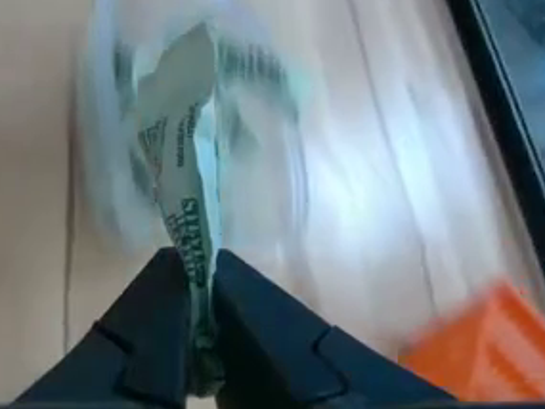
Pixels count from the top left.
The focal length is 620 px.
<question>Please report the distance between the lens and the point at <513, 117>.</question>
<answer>about 0.525 m</answer>
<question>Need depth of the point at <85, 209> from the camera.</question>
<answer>about 0.254 m</answer>
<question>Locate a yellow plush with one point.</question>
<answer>not found</answer>
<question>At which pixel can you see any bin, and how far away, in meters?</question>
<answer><115, 46>, 0.254 m</answer>
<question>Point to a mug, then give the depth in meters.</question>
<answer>not in view</answer>
